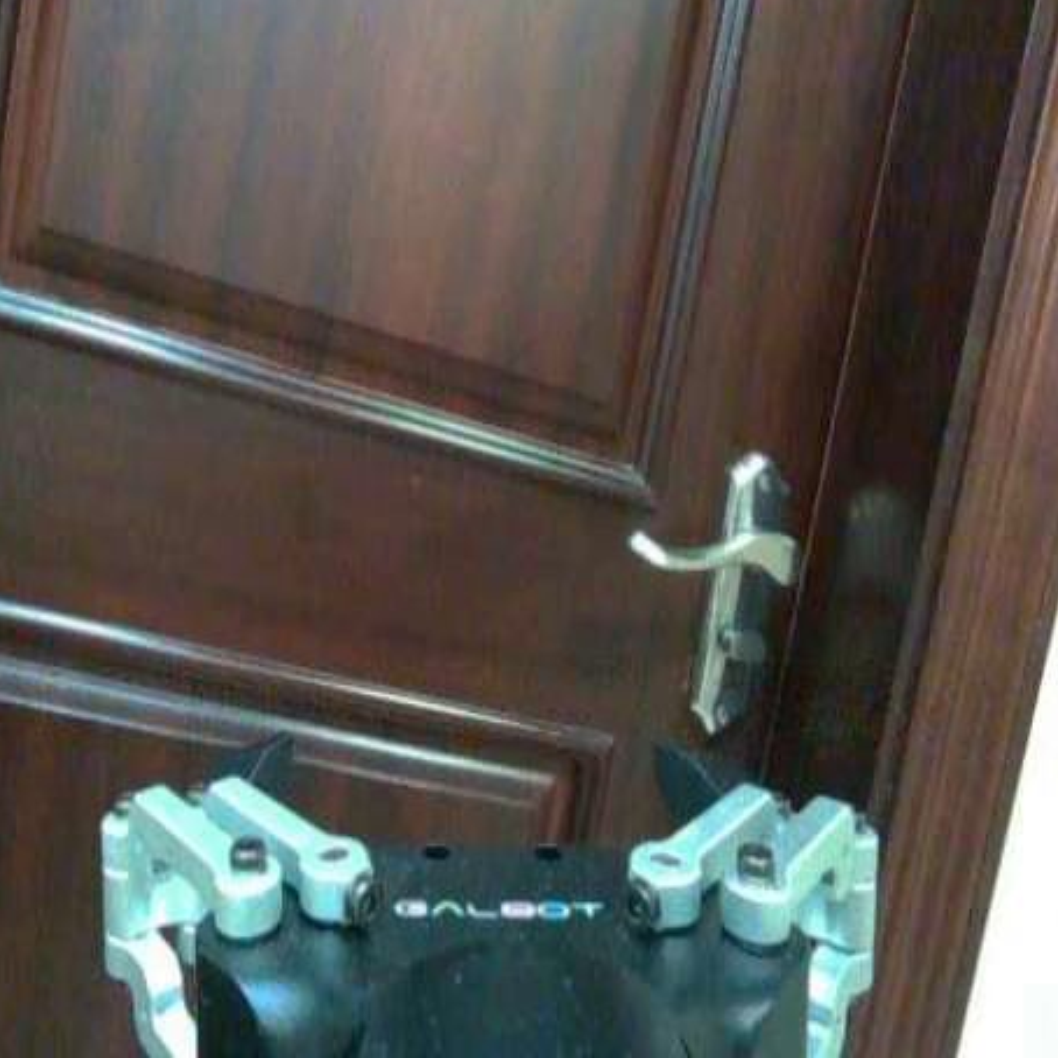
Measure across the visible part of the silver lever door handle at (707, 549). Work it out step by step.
Physical size ≈ 10.6 cm
Opposite edges: (630, 540), (796, 561)
Apparent size = √((796 - 630)² + (561 - 540)²) = 167 px
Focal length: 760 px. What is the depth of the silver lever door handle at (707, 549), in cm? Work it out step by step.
Distance from the camera = focal length × physical size / apparent size = 760 × 10.6 / 167 = 48.2 cm
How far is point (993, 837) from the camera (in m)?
0.418
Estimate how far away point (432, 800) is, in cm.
49.6
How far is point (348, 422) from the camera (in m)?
0.467
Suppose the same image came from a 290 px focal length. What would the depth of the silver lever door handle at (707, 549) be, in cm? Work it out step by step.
Distance from the camera = focal length × physical size / apparent size = 290 × 10.6 / 167 = 18.4 cm
